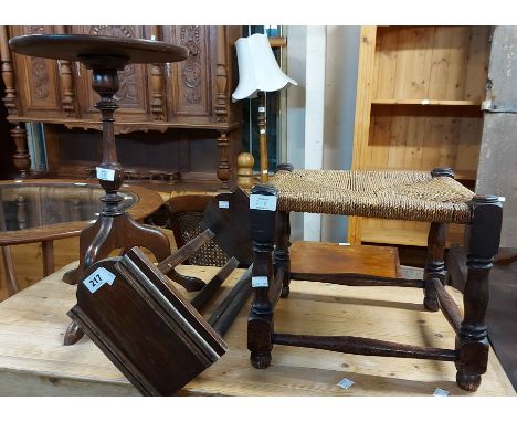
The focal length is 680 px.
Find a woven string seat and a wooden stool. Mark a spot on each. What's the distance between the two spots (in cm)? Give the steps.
Woven string seat: pixel (373, 194), depth ≈ 128.9 cm
Wooden stool: pixel (384, 204), depth ≈ 124.0 cm
Gap in the image plane ≈ 2.3 cm
Depth gap = 128.9 - 124.0 = 4.9 cm
Total distance = sqrt(gap in the image plane^2 + depth gap^2) = sqrt(2.3^2 + 4.9^2) = 5.4 cm
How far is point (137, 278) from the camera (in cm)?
118.7
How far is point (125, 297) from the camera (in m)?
1.19
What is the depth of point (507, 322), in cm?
170.9
